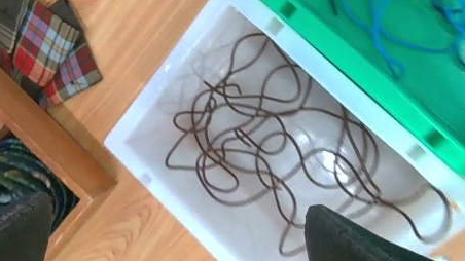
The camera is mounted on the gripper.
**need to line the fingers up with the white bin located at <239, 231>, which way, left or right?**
right

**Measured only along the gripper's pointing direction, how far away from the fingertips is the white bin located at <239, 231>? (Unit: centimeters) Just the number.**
5.4

